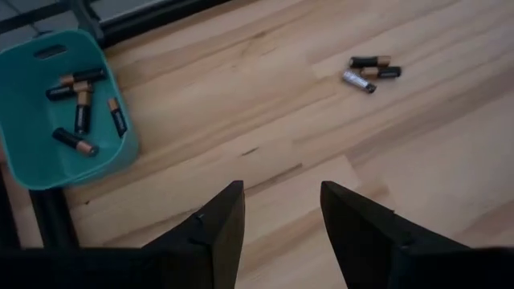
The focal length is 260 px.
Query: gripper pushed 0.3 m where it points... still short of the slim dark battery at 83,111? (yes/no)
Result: no
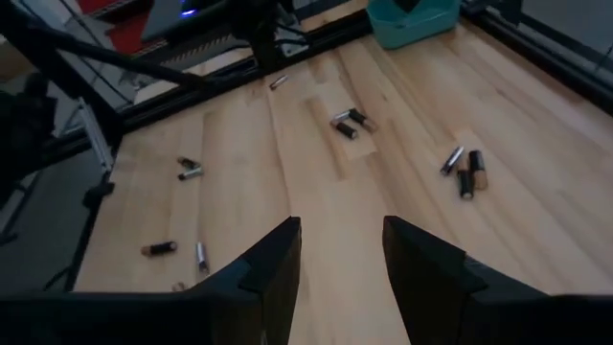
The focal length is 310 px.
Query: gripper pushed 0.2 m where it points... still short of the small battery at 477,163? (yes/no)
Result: yes
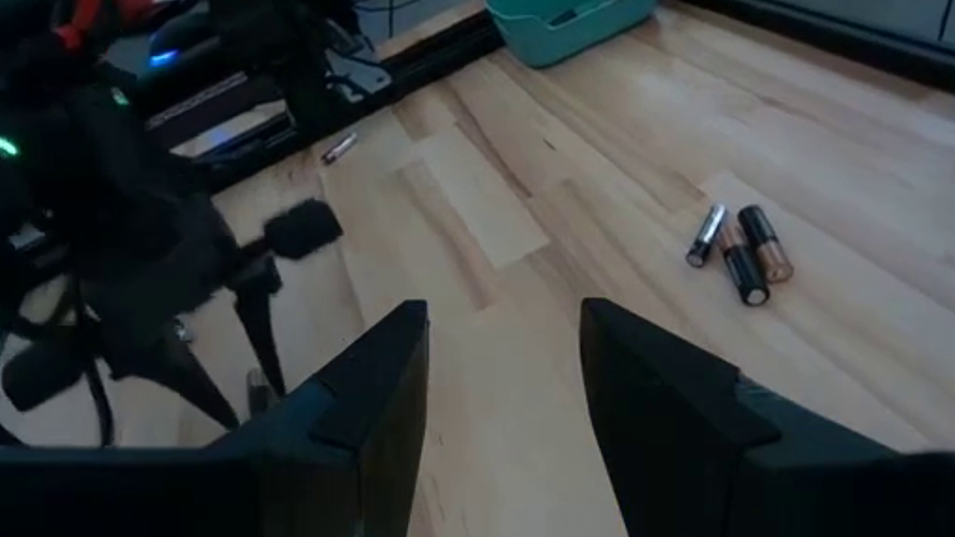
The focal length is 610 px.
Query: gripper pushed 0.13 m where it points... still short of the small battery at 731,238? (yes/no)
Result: yes
